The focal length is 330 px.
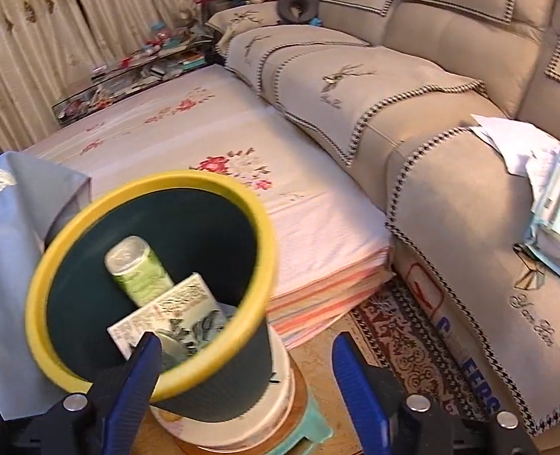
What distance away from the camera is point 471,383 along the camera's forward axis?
64.4 centimetres

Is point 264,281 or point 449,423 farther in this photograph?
point 264,281

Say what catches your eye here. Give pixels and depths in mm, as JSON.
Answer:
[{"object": "patterned rug", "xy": [398, 350], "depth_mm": 820}, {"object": "carton", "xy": [174, 312], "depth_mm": 317}, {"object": "can", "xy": [138, 271], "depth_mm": 311}, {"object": "beige sofa", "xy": [461, 95], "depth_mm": 825}, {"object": "floral bedspread", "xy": [223, 143], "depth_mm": 1301}]

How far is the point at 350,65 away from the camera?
97.8cm

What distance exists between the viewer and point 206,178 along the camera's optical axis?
0.306 metres

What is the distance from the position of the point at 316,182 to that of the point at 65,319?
2.855ft

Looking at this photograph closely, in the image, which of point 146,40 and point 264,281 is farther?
point 146,40

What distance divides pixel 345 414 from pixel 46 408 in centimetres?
72.7

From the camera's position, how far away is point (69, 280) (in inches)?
11.11

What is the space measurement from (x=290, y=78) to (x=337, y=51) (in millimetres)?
230

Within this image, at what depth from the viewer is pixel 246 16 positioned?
5.427 feet

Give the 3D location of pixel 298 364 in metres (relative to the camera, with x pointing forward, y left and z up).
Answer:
(0.826, -0.056, -0.366)

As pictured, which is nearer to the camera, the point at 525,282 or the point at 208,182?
the point at 208,182

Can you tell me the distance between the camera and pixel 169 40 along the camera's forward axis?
212.4cm

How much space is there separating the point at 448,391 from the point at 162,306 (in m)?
0.784

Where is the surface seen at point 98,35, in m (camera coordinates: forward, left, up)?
(2.052, 1.421, 1.634)

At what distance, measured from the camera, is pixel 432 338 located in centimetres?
82.6

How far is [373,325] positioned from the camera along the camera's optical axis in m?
0.883
